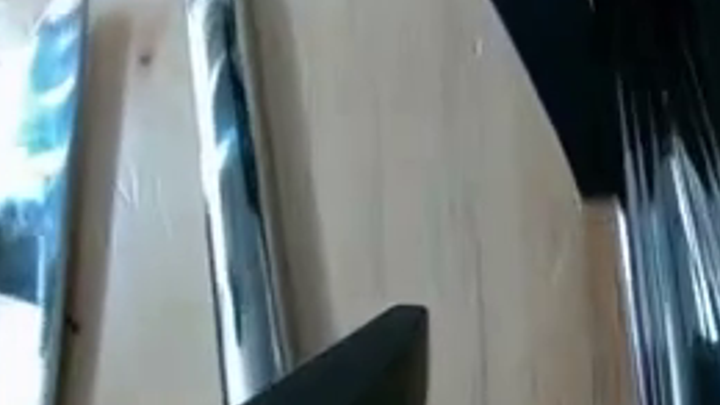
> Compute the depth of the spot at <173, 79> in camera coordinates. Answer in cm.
Approximately 17.4 cm.
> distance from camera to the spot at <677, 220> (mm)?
It's about 89 mm away.
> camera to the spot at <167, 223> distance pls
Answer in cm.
Roughly 16.5 cm.
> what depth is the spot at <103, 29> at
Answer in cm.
Somewhere near 18.5 cm.
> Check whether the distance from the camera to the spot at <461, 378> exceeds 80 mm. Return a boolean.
true
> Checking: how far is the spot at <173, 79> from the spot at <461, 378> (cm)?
That's roughly 8.0 cm.
